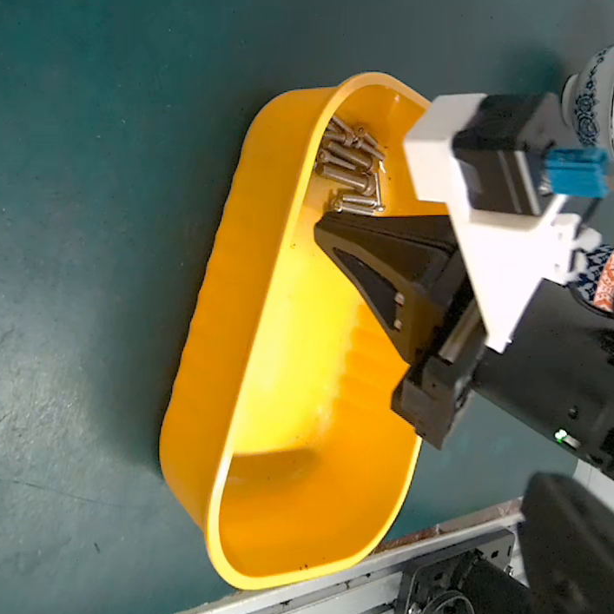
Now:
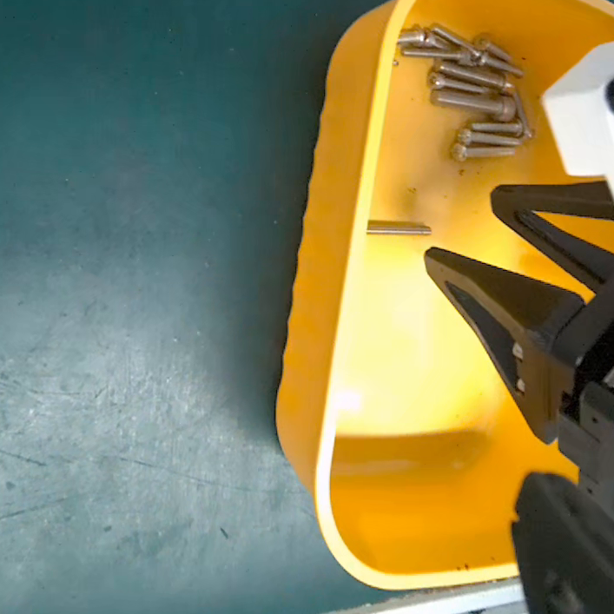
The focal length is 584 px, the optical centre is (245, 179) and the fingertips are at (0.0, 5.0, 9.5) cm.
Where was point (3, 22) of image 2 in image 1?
out of view
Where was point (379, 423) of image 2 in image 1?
[246, 442]
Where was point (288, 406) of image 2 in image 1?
[176, 427]
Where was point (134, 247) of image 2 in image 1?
[57, 278]
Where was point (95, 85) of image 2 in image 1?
[45, 122]
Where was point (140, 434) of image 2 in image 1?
[35, 458]
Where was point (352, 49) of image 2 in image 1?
[274, 123]
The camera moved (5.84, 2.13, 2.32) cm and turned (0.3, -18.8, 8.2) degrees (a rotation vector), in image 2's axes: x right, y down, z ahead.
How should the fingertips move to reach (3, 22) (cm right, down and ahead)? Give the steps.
Same point in image 1: out of view, so can't triangulate
Depth by eye ≈ 22.7 cm
Right of the camera ≈ -9.4 cm
Down from the camera ≈ -5.7 cm
From the fingertips = (right, down, depth) - fingertips = (-9.4, -5.7, 22.7) - (0.0, 5.0, 9.5) = (-9.4, -10.7, 13.2) cm
Between the fingers? no
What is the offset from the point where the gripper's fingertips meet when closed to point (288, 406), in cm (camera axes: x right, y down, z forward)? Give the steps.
Same point in image 1: (176, 427)
Lens distortion: small
With the camera's turn undone = (176, 427) rotated by (-0.3, 18.8, -8.2) degrees = (407, 431)
Disparity in x = 407 - 288 = 119 px
Pixels from centre = 407 - 245 = 162 px
Depth = (focal length × move right - pixels from centre × move ahead) / disparity = (584 × 5.84 - 162 × 2.32) / 119 = (3410.56 - 375.84) / 119 = 3034.72 / 119 = 25.5 cm
Right of the camera ≈ 1.9 cm
Down from the camera ≈ 9.3 cm
From the fingertips = (right, down, depth) - fingertips = (1.9, 9.3, 25.5) - (0.0, 5.0, 9.5) = (1.9, 4.3, 16.0) cm
Between the fingers? no
